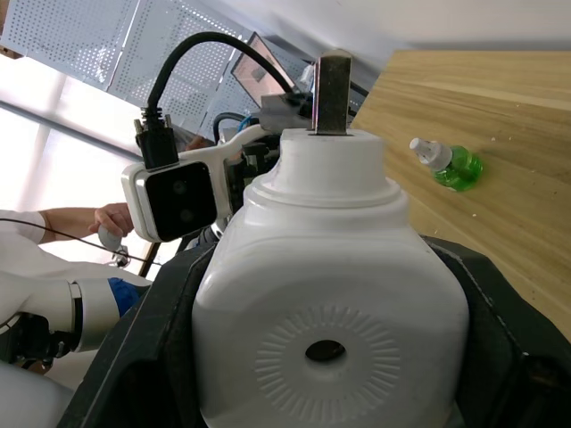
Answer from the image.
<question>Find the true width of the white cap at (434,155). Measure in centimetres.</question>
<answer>2.6 centimetres</answer>
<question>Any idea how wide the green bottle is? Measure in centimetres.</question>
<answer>3.8 centimetres</answer>
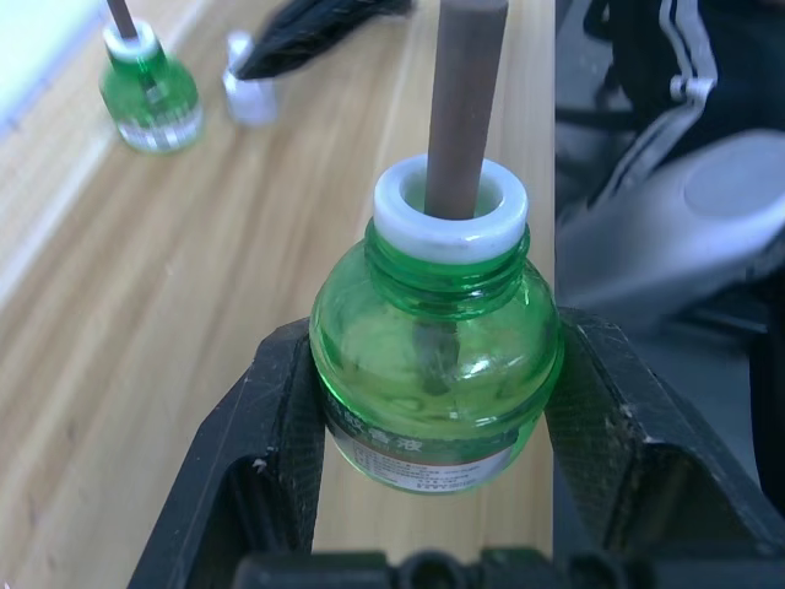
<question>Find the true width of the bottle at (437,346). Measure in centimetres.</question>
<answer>3.9 centimetres</answer>
